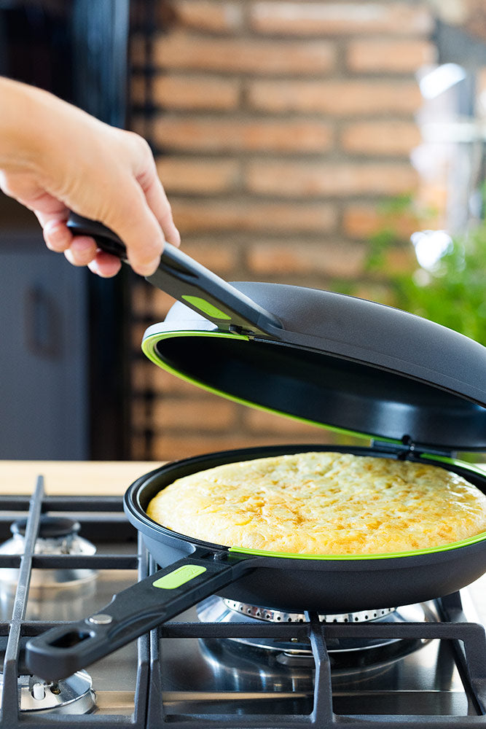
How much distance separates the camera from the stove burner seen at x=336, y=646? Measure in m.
About 0.792 m.

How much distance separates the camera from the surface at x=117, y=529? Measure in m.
About 0.979 m.

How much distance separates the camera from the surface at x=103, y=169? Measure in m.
About 0.646 m.

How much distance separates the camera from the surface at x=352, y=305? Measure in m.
About 0.781 m.

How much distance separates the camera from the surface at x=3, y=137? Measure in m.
About 0.627 m.

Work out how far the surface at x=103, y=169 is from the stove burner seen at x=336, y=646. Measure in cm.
About 35.0 cm.

